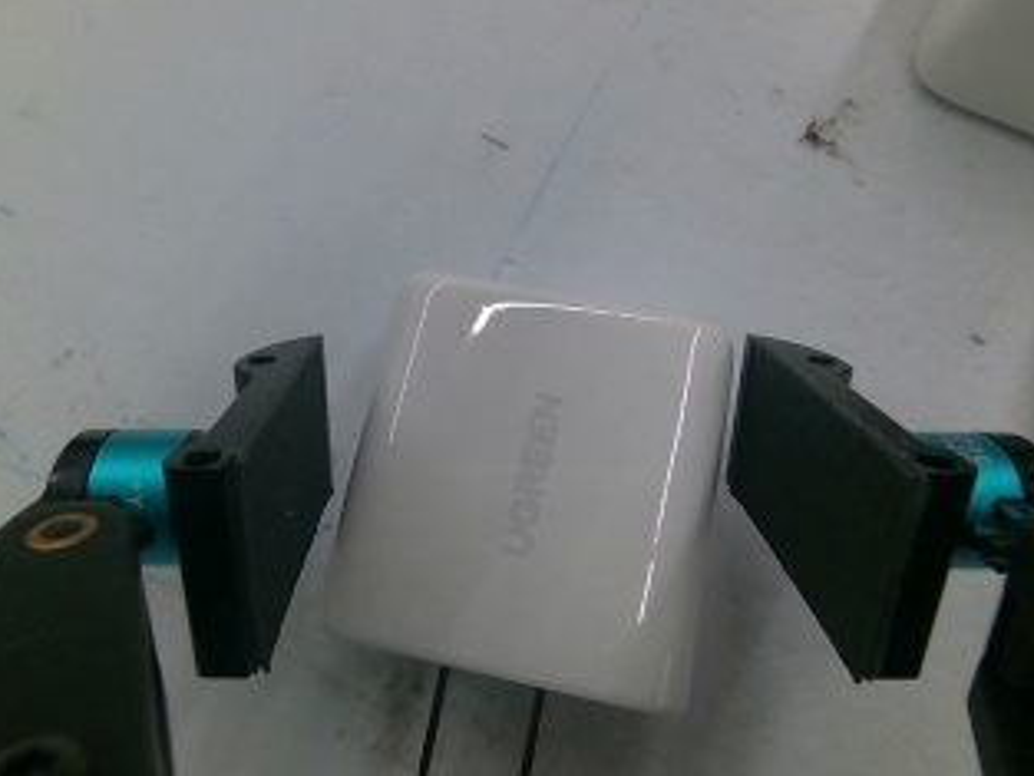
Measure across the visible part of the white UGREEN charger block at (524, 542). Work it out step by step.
True size ≈ 4.9 cm
Endpoints: (500, 676), (569, 303)
Size in pixels = √((569 - 500)² + (676 - 303)²) = 379 px
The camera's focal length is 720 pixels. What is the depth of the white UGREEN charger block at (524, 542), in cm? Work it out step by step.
Depth = focal length × true size / size in pixels = 720 × 4.9 / 379 = 9.3 cm
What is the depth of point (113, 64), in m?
0.143
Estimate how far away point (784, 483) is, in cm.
8.6
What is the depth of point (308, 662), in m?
0.113
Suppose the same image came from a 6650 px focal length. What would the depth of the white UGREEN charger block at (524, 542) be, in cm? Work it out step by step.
Depth = focal length × true size / size in pixels = 6650 × 4.9 / 379 = 86.0 cm
